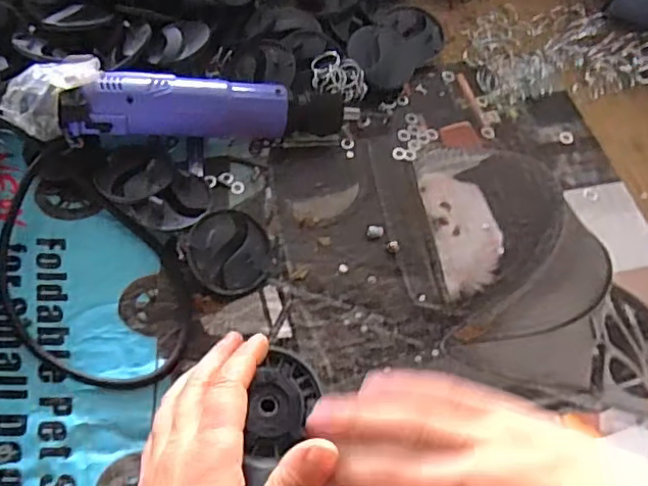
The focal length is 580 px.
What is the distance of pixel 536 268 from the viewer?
0.429 metres

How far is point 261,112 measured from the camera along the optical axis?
0.417 metres

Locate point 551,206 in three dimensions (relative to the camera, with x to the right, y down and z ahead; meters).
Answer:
(0.158, -0.028, 0.450)

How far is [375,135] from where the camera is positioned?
459 millimetres

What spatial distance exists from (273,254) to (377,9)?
24.9 cm

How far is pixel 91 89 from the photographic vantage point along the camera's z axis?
367 millimetres

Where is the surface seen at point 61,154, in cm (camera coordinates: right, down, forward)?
(-18.7, -6.3, 38.2)

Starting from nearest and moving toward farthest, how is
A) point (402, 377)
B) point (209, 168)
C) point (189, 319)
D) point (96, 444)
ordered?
point (402, 377), point (96, 444), point (189, 319), point (209, 168)

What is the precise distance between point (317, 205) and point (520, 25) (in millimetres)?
247

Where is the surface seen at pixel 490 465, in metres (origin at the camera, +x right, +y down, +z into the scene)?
(0.067, 0.093, 0.268)

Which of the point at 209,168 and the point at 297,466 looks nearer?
the point at 297,466

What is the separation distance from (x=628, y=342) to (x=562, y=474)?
0.583 ft

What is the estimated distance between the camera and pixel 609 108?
492 mm

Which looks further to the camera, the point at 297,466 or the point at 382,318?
the point at 382,318

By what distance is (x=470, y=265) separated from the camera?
16.65 inches

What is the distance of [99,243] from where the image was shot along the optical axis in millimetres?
385

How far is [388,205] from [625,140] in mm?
193

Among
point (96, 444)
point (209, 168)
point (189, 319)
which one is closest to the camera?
point (96, 444)

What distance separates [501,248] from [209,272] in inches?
8.02

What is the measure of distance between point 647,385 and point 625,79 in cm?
23.8

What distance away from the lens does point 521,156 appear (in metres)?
0.464

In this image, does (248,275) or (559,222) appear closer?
(248,275)

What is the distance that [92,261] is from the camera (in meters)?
0.379
